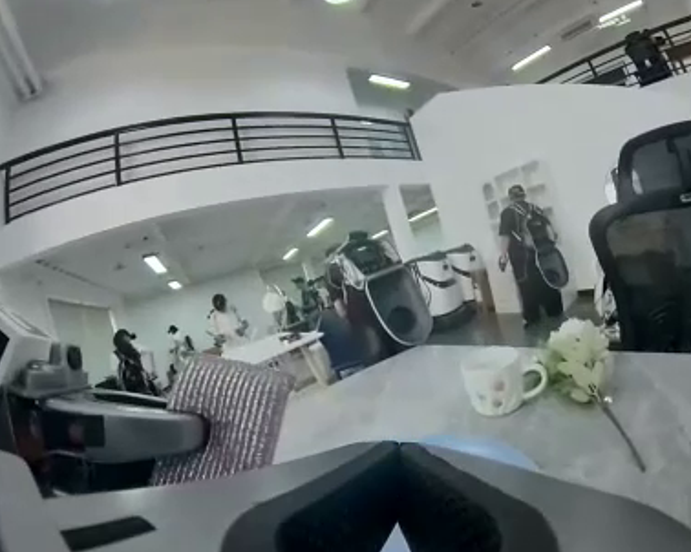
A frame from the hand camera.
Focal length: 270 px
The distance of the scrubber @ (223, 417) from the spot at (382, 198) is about 474.6 centimeters.
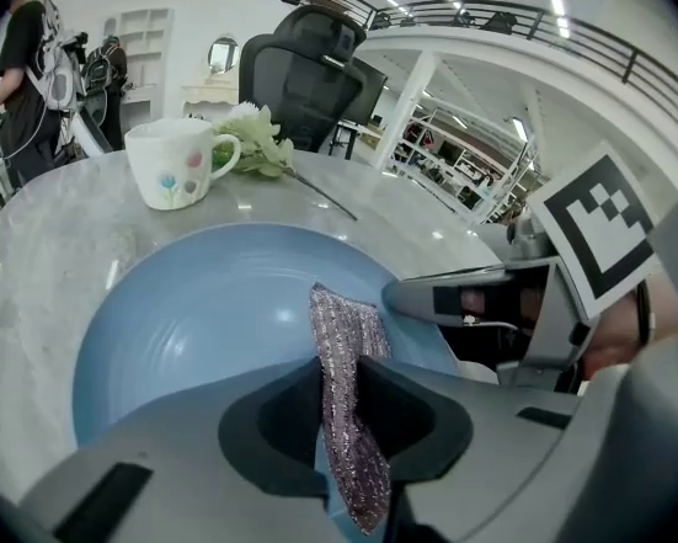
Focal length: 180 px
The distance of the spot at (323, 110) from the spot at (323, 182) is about 53.8 centimeters.
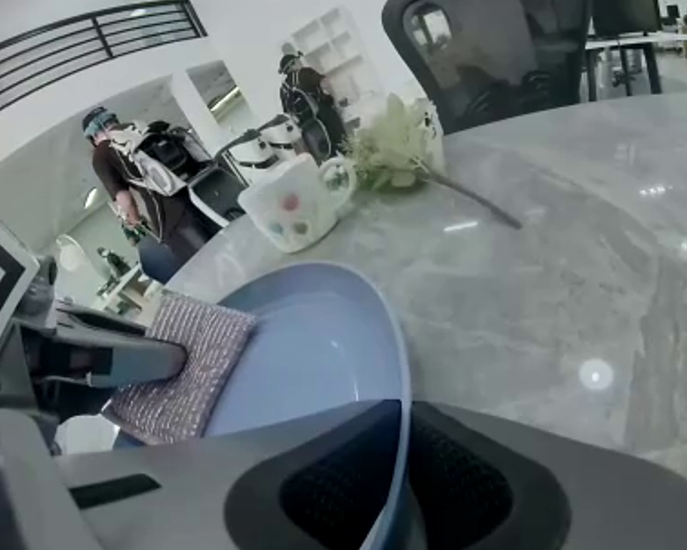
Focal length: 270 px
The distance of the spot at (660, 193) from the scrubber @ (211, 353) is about 36.4 centimeters.
